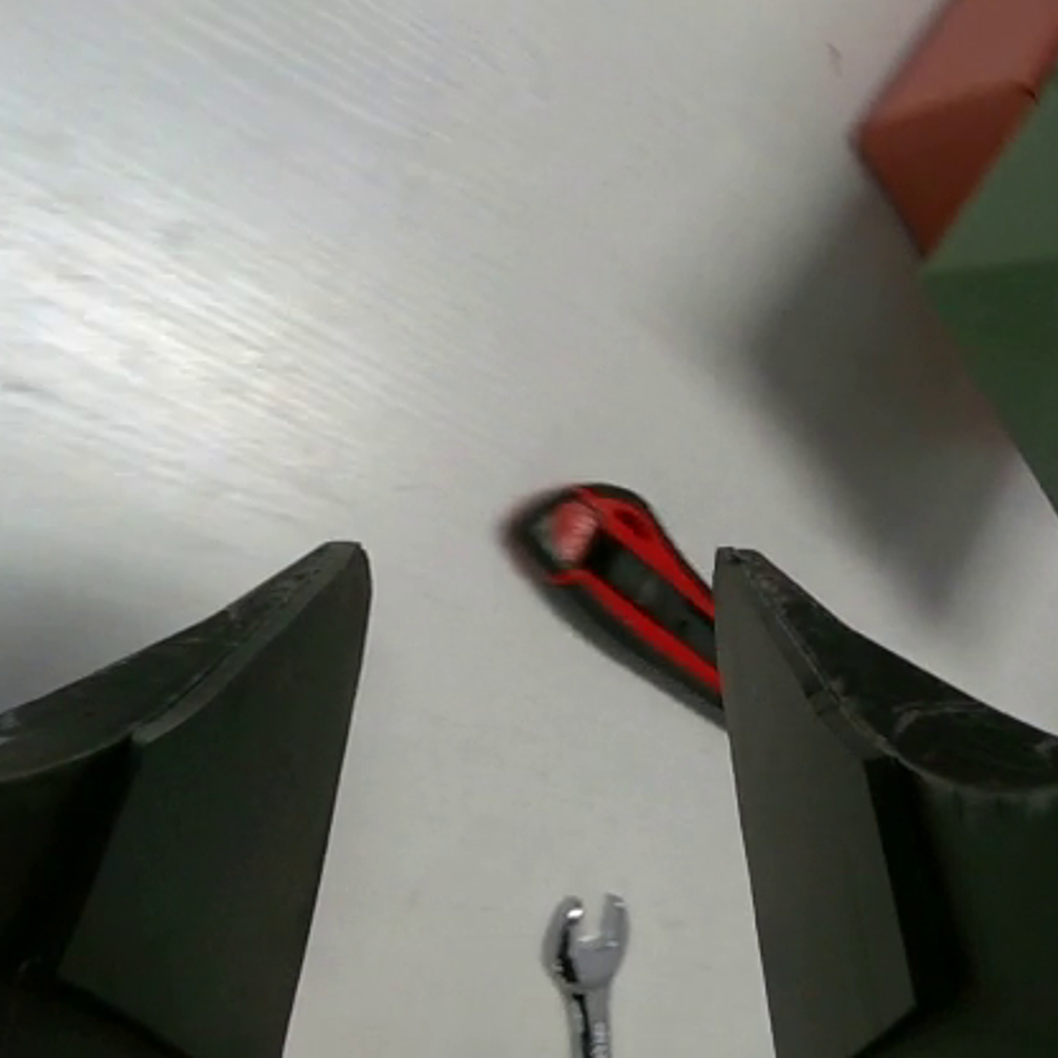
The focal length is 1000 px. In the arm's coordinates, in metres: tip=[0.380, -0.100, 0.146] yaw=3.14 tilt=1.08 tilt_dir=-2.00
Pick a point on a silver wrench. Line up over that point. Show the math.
Silver wrench: pixel (583, 962)
Where the gripper would land: (239, 541)
Error right in the picture: about 0.111 m
Error up in the picture: about -0.136 m
Picture right, in the arm's axes = (cos(yaw), sin(yaw)) = (cos(3.14), sin(3.14)) = (-1.000, 0.002)
Picture up, in the arm's axes = (-sin(yaw), cos(yaw)) = (-0.002, -1.000)
Move = error right * picture right + error up * picture up = 0.111 * (-1.000, 0.002) + (-0.136) * (-0.002, -1.000) = (-0.111, 0.136) m
New position = tip + move = (0.380, -0.100) + (-0.111, 0.136) = (0.269, 0.036) m
Distance to move = sqrt((-0.111)^2 + 0.136^2) = 0.176 m
Lined up already (within 0.02 m)? 0.176 >= 0.02, so no
